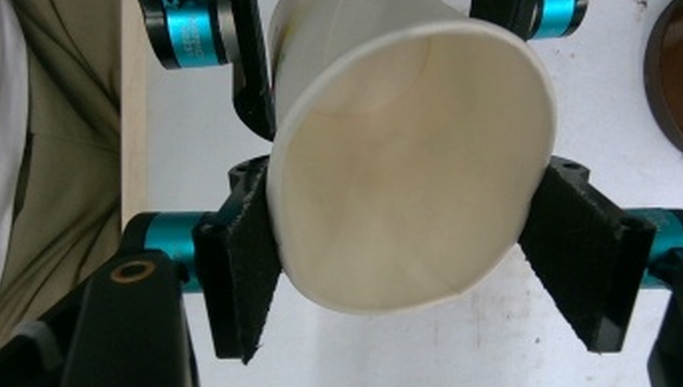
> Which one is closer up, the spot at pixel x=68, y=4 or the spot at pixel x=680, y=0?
The spot at pixel x=680, y=0
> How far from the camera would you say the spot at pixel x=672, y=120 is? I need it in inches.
8.7 inches
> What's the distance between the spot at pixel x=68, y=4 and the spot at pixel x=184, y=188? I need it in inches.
7.1 inches
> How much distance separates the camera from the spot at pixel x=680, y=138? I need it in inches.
8.8 inches
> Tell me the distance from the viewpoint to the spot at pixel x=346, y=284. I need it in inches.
4.0 inches
